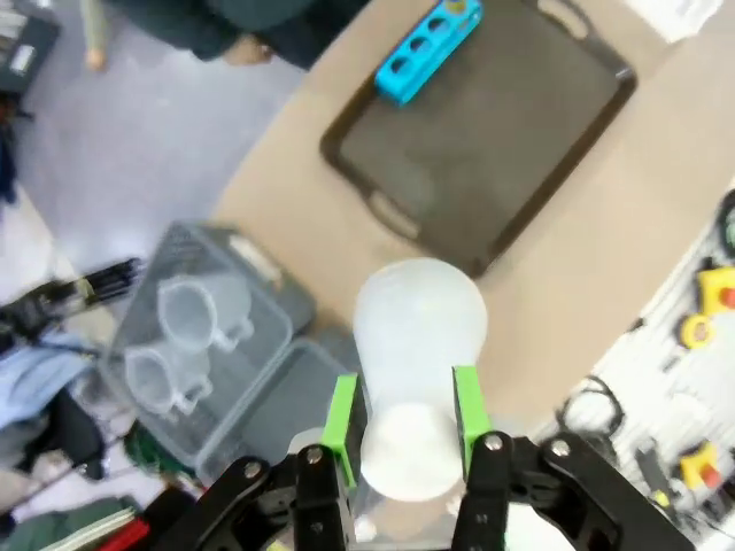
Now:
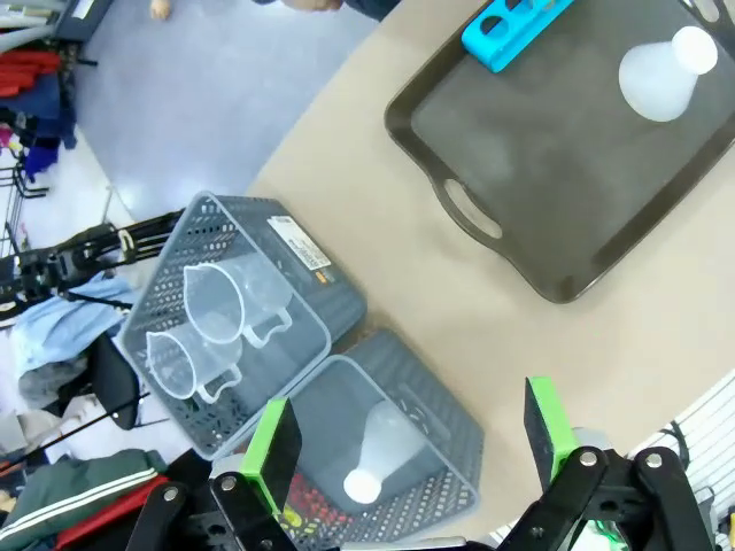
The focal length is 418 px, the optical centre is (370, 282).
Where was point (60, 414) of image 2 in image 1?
[28, 473]
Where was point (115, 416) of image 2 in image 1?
[83, 467]
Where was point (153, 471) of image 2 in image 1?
[130, 513]
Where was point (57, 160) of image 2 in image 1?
[2, 216]
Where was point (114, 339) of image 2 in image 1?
[72, 390]
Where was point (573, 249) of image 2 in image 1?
[481, 236]
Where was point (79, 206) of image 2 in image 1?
[25, 262]
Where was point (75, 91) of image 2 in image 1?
[13, 145]
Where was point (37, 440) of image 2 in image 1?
[5, 503]
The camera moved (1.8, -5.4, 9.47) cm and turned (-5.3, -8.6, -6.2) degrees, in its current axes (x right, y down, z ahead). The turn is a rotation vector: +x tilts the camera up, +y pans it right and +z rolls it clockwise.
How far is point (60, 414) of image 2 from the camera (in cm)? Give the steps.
Same point in image 1: (28, 473)
Lens distortion: too large to triangulate
Estimated depth ≈ 164.3 cm
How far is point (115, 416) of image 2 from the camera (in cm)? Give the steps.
Same point in image 1: (83, 467)
Lens distortion: too large to triangulate
Estimated depth ≈ 169.6 cm
